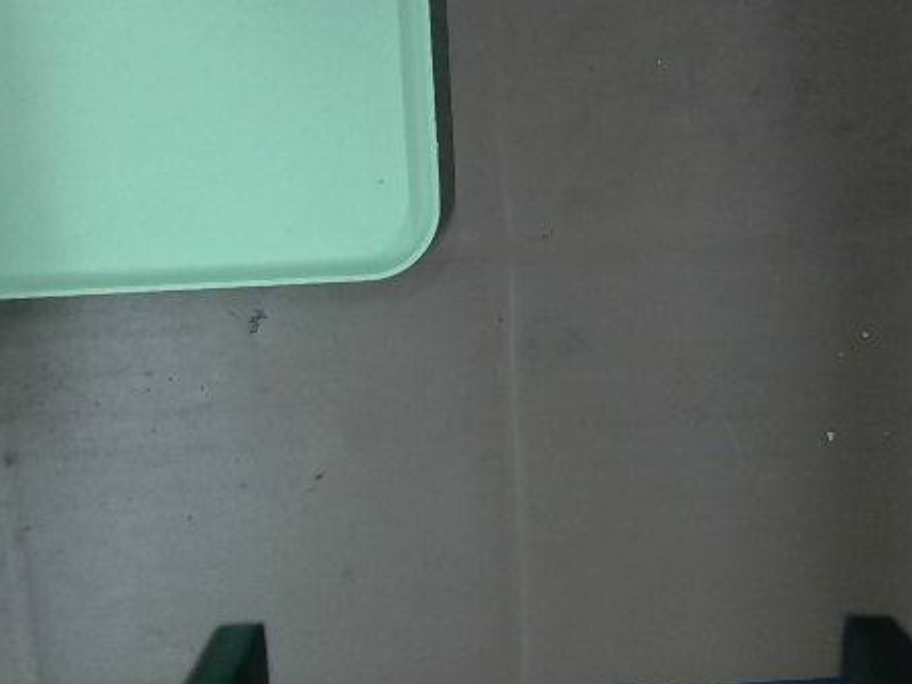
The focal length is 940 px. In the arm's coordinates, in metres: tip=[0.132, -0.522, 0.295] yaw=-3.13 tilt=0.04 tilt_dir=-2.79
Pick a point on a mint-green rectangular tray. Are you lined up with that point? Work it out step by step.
Mint-green rectangular tray: pixel (112, 41)
Where the gripper would land: (489, 369)
Gap right in the picture ≈ -0.166 m
Gap up in the picture ≈ 0.156 m
Picture right, in the arm's axes = (cos(yaw), sin(yaw)) = (cos(-3.13), sin(-3.13)) = (-1.000, -0.012)
Picture up, in the arm's axes = (-sin(yaw), cos(yaw)) = (0.012, -1.000)
Move = gap right · picture right + gap up · picture up = -0.166 · (-1.000, -0.012) + 0.156 · (0.012, -1.000) = (0.168, -0.154) m
New position = tip + move = (0.132, -0.522) + (0.168, -0.154) = (0.300, -0.676) m
Length of the move = √(0.168² + (-0.154)²) = 0.228 m
Lined up (within 0.02 m)? 0.228 ≥ 0.02, so no
